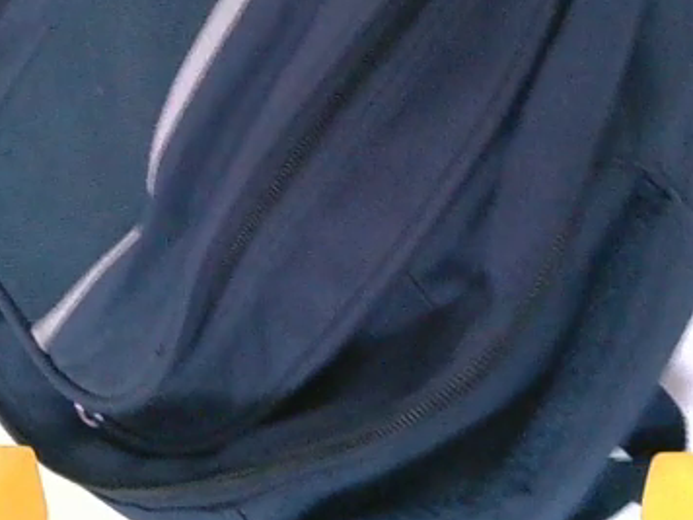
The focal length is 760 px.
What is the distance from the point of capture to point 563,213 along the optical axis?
0.192 m

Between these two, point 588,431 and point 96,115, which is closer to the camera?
point 588,431

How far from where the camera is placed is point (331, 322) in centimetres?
22.6

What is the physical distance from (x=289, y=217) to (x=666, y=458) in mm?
154

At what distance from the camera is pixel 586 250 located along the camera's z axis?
192 mm

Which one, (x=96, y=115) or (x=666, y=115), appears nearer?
(x=666, y=115)

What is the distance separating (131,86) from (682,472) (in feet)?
0.721

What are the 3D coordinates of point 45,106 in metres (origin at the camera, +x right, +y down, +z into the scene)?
(-0.118, -0.060, 0.292)

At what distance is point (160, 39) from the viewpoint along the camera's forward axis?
9.74 inches

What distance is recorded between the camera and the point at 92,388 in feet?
0.870

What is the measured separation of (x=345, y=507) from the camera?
0.215 m

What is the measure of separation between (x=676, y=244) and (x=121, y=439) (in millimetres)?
192

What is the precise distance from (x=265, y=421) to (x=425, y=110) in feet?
0.360

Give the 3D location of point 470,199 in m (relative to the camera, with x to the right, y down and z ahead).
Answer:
(0.033, -0.016, 0.204)

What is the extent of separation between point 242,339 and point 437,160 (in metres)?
0.086

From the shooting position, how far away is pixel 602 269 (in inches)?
7.62

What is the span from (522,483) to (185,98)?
0.473 feet

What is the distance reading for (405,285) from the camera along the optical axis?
0.713ft

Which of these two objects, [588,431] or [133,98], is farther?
[133,98]

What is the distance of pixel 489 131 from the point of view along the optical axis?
0.195 metres

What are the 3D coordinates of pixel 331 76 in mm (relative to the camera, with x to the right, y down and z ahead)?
(-4, -52, 211)
